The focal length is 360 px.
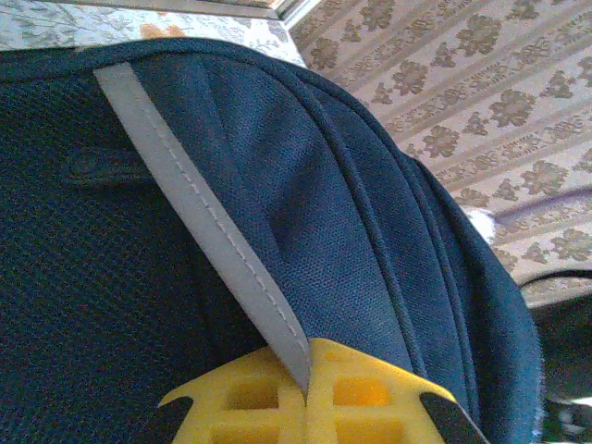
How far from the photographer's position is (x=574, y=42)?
561mm

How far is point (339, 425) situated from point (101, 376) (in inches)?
2.18

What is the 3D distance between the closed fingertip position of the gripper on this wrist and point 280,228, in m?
0.034

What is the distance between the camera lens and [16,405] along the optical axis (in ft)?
0.236

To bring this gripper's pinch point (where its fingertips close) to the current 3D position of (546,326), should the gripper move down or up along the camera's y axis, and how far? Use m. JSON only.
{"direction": "down", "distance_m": 0.025}

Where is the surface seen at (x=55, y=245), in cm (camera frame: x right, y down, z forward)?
(-5.5, 0.5, 8.1)

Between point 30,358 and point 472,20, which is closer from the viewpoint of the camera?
point 30,358

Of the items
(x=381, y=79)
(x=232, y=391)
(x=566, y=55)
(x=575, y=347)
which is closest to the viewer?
(x=232, y=391)

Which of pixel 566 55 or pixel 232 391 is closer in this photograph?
pixel 232 391

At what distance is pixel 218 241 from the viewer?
0.236ft

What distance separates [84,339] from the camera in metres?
0.079

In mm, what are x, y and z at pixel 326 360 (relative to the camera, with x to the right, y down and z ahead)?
(6, 30, 77)

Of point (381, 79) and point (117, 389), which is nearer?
point (117, 389)

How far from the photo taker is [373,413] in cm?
5.8

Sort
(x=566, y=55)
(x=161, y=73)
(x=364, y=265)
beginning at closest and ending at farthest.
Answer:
(x=161, y=73), (x=364, y=265), (x=566, y=55)

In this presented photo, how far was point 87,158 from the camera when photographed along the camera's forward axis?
3.36 inches

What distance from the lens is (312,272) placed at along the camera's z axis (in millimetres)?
99

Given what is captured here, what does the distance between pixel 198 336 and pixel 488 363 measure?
11.5 centimetres

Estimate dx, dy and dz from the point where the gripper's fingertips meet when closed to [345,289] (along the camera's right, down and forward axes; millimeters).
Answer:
(11, -15, 9)

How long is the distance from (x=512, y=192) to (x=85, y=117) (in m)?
0.760

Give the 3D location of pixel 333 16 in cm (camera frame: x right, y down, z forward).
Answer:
(7.1, -42.9, 74.3)

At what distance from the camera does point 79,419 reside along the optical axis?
7.6 cm

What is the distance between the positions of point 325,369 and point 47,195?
0.074 meters

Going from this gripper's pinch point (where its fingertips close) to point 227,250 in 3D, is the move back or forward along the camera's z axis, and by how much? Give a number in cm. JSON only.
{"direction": "back", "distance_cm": 2.2}

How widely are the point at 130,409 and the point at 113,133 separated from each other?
0.214 ft

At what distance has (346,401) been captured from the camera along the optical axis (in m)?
0.070
